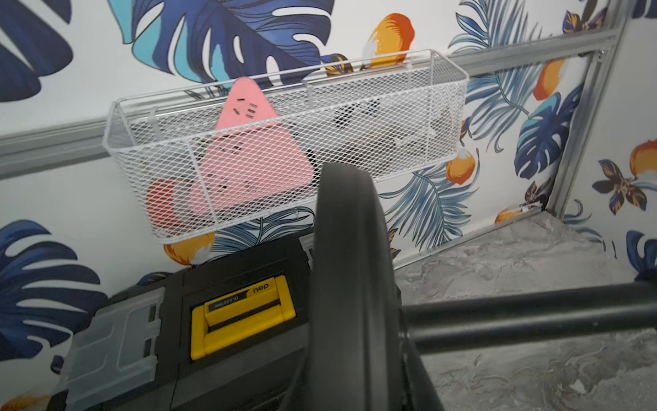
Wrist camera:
What's the camera depth reading for pixel 435,384?
=> 484mm
What's the camera depth reading for pixel 353,42?
=> 418mm
What's the camera depth reading for pixel 336,61?
=> 424mm
What's the camera depth reading for pixel 445,38?
=> 457mm
What's the camera depth reading for pixel 259,15?
=> 369mm
